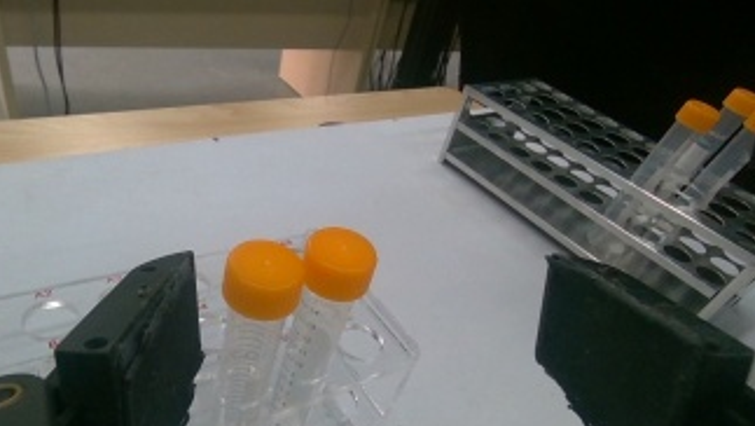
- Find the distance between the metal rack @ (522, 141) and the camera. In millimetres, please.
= 422
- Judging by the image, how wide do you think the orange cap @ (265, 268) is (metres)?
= 0.020
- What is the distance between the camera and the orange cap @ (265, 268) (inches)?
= 5.2
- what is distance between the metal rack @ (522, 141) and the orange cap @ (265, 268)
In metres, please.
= 0.363
